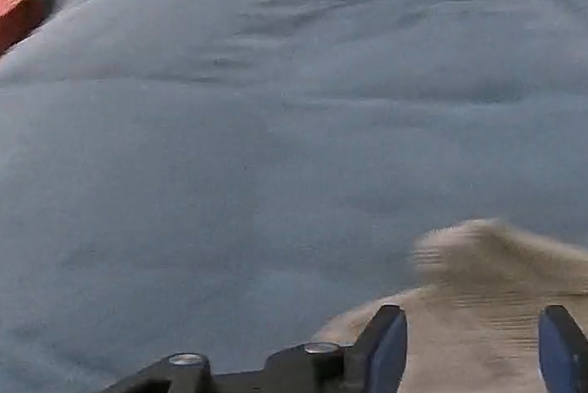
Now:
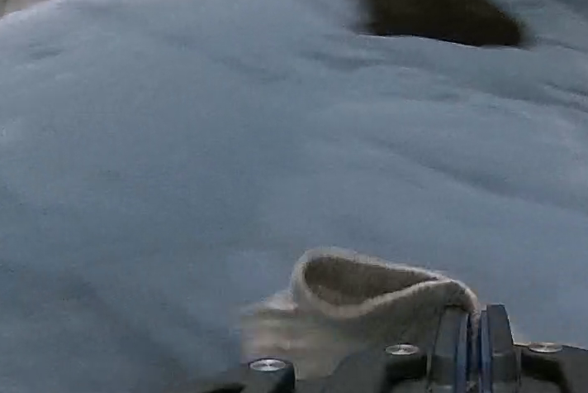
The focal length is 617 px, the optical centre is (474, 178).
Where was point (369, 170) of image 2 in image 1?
[362, 128]
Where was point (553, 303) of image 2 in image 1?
out of view
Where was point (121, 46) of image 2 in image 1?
[48, 104]
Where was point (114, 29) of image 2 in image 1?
[35, 89]
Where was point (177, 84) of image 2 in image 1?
[120, 119]
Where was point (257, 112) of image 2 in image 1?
[217, 113]
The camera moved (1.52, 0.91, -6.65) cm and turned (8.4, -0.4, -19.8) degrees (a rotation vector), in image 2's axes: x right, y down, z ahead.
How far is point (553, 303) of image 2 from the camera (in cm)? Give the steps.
Same point in image 1: out of view, so can't triangulate
Estimated depth ≈ 42.7 cm
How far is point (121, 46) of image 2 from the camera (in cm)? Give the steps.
Same point in image 1: (48, 104)
Lens distortion: too large to triangulate
Estimated depth ≈ 45.0 cm
